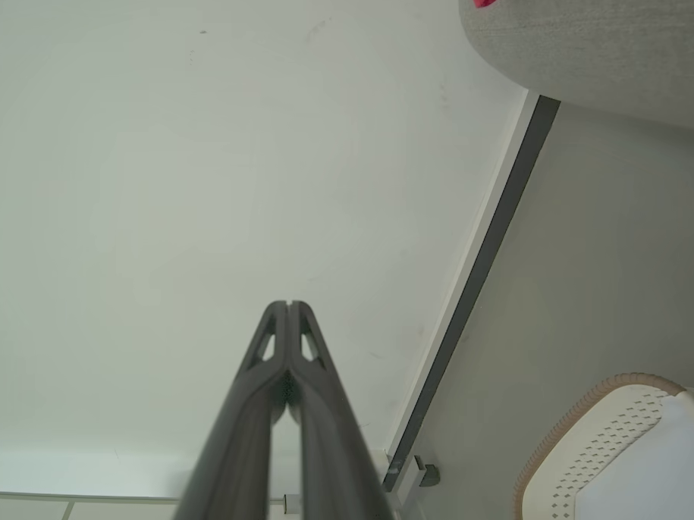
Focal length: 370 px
Query: For this image, is the seat located at (628, 39) less than 20 inches away from the camera?
Result: yes
Query: Give me the depth of the basket located at (598, 433). Report lengths in inches.
Result: 17.5
Query: Is point (196, 82) more than 30 inches from where the picture was taken?
Result: no
Query: Depth reading at point (182, 247)? Report lengths in inches.
Result: 26.6
Query: What's the distance to point (223, 57) from the camera position? Report lengths in inches.
Result: 21.7
Query: Looking at this photo, what's the depth of point (186, 98)? Report lengths in inches.
Result: 22.2
